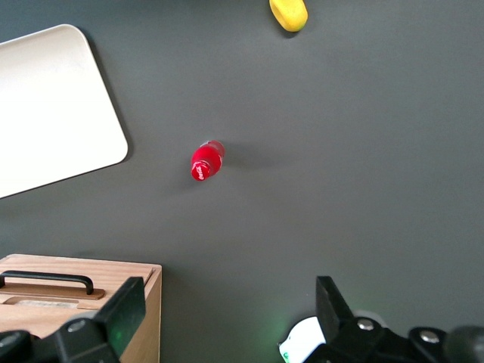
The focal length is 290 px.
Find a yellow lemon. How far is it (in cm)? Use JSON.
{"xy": [290, 13], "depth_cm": 49.7}
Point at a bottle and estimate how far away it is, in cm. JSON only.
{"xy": [207, 158], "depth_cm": 48.1}
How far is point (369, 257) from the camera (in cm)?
66.6
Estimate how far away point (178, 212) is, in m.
0.62
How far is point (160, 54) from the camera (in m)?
0.55
